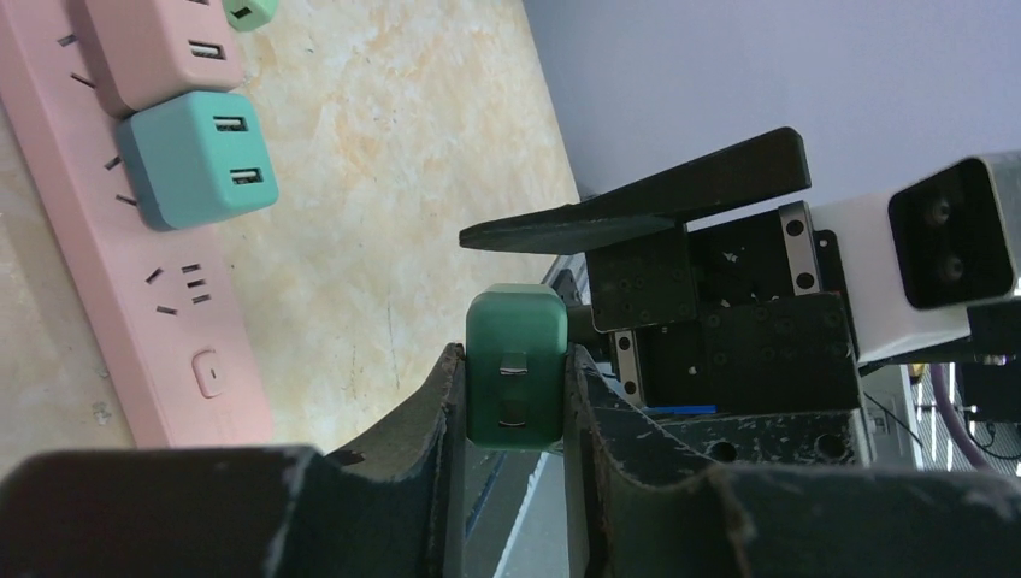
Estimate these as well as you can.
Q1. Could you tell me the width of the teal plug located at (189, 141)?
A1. About 2.0 in.

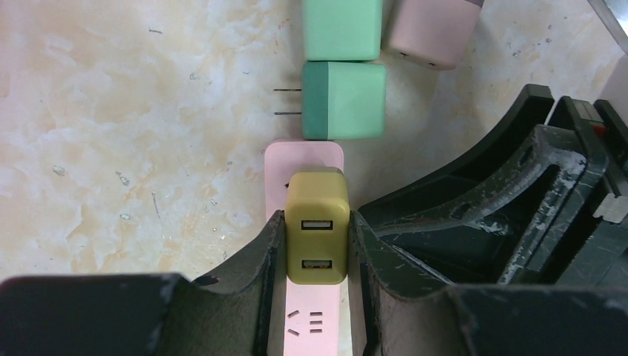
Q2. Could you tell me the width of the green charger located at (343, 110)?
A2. About 1.7 in.

